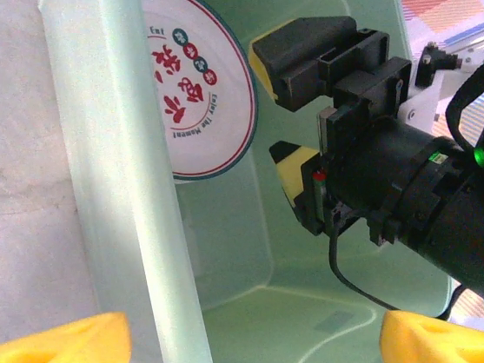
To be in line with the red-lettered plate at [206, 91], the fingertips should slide 0.044 metres to the left.
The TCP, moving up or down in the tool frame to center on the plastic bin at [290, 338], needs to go 0.132 metres down.
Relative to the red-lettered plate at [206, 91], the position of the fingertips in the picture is lower.
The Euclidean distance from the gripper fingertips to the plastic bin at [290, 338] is 0.178 metres.
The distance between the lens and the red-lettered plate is 0.329 metres.
